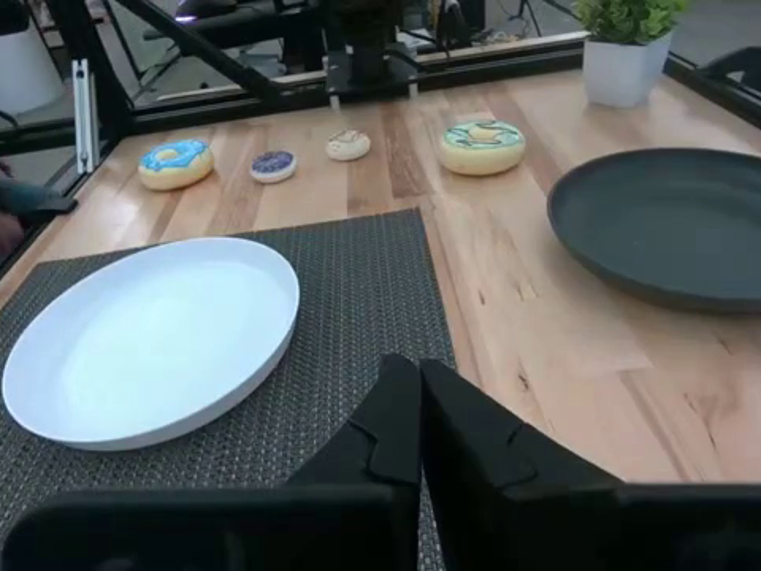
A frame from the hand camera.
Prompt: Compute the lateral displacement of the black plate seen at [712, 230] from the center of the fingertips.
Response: Best guess: 23.5 centimetres to the right.

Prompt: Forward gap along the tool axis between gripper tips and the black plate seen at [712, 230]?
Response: 26.4 centimetres.

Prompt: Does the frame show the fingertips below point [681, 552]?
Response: No.

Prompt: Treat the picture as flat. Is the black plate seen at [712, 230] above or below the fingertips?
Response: The black plate seen at [712, 230] appears above the fingertips in the picture.

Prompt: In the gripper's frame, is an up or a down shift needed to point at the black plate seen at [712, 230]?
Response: Go down.

